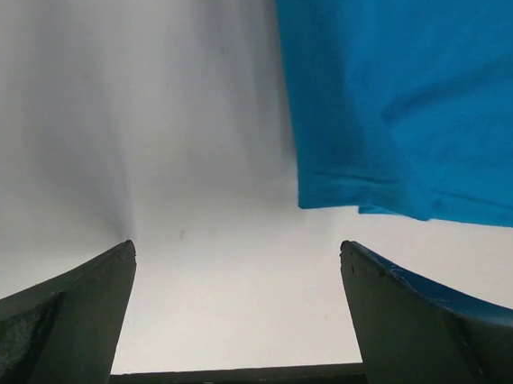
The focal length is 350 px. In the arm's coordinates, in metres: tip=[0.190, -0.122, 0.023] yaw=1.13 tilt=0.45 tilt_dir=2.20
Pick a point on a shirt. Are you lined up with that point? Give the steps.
Shirt: at (400, 97)
Going straight down, the gripper lands at: (227, 228)
Offset right in the image ≈ 0.075 m
Offset up in the image ≈ 0.056 m
Image right, in the arm's axes = (cos(yaw), sin(yaw)) = (cos(1.13), sin(1.13)) = (0.427, 0.904)
Image up, in the arm's axes = (-sin(yaw), cos(yaw)) = (-0.904, 0.427)
Move = offset right · image right + offset up · image up = 0.075 · (0.427, 0.904) + 0.056 · (-0.904, 0.427) = (-0.019, 0.092) m
Goal = tip + move = (0.190, -0.122) + (-0.019, 0.092) = (0.171, -0.030) m
Length of the move = √((-0.019)² + 0.092²) = 0.094 m
Lined up (within 0.02 m)? 0.094 ≥ 0.02, so no
